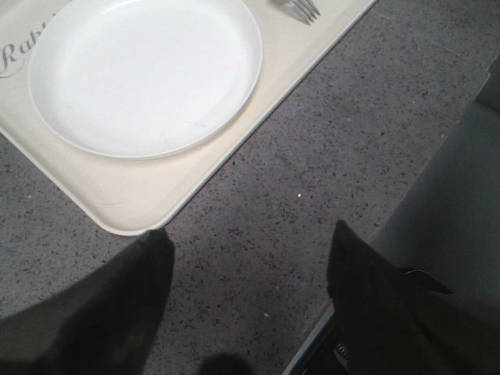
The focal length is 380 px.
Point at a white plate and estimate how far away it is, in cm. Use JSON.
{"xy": [134, 78], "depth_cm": 31.7}
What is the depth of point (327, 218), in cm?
26.6
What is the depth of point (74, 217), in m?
0.27
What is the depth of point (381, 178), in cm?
27.7
